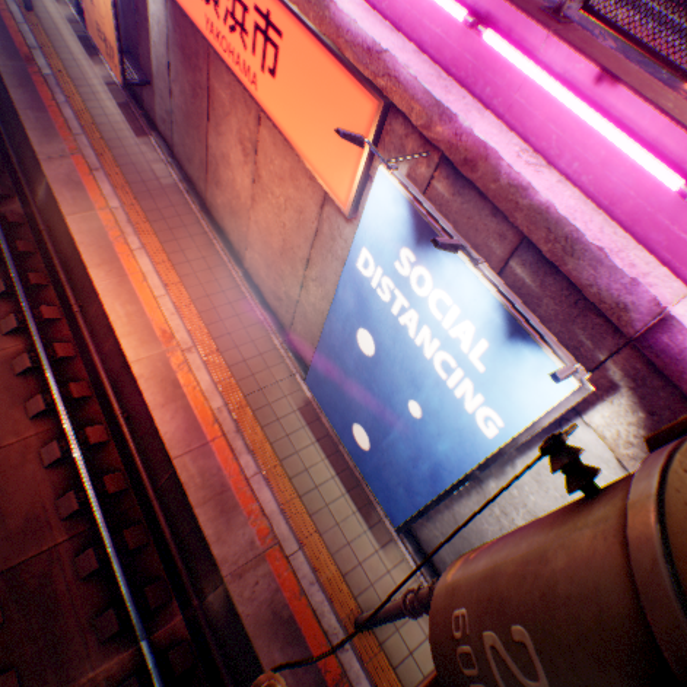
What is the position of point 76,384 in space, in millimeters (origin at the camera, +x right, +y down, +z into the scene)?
(-5129, 747, 9465)

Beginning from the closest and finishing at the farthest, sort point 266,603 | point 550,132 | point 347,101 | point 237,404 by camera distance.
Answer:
1. point 550,132
2. point 347,101
3. point 266,603
4. point 237,404

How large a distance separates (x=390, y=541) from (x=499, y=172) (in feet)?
21.1

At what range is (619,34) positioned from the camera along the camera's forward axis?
11.5 ft

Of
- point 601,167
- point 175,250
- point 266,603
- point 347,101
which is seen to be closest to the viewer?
point 601,167

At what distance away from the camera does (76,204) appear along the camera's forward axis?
10.4 m

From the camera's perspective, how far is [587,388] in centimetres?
334

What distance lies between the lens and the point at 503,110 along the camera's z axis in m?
4.07

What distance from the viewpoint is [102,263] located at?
385 inches

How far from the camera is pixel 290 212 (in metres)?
7.58

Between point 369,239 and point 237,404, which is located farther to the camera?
point 237,404

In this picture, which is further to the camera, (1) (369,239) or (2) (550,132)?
(1) (369,239)

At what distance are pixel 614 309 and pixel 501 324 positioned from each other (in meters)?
0.84

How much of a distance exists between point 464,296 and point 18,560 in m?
8.20

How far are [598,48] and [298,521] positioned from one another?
7431 millimetres

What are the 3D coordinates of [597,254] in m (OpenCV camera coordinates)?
(1.90, -0.67, 3.33)

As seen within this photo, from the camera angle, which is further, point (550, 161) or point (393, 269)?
point (393, 269)

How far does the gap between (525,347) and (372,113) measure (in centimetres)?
305

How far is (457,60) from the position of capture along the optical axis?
4283 millimetres

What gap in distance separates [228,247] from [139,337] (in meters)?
2.82

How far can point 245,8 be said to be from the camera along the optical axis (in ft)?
20.4

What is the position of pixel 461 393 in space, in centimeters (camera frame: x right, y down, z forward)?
(116, 47, 452)

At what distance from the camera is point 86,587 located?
26.1 feet
